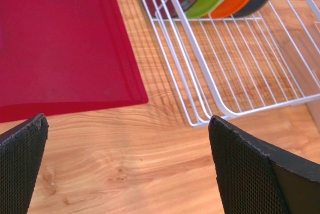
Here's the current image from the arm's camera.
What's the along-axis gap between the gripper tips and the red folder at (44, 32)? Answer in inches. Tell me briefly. About 9.8 inches, forward only.
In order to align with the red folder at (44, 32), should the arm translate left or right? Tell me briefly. The answer is left.
